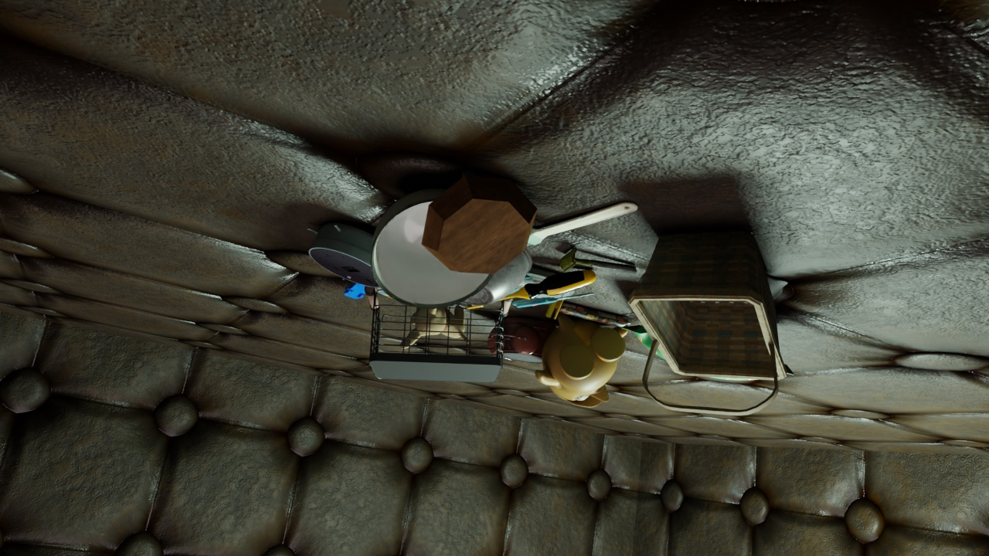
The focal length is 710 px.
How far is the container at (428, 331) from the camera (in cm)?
117.5
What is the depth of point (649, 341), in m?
1.096
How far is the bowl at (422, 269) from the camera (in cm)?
84.3
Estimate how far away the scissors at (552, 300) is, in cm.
108.2
